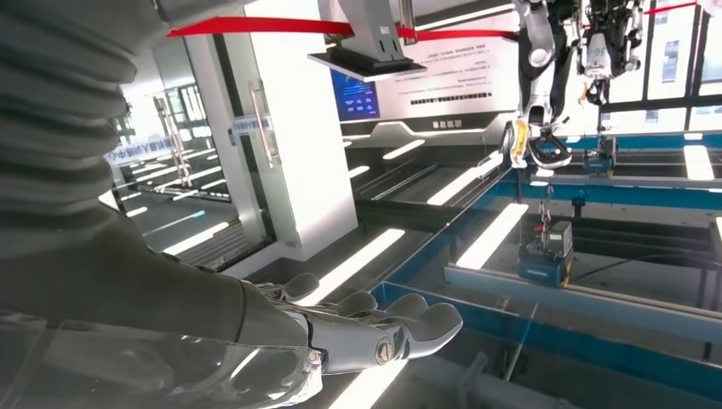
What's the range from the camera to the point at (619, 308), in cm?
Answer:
The point at (619, 308) has a depth from the camera of 218 centimeters.
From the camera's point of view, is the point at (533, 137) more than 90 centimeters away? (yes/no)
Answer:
yes
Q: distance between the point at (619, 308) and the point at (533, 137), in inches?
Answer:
The 3D distance between the point at (619, 308) and the point at (533, 137) comes to 45 inches.
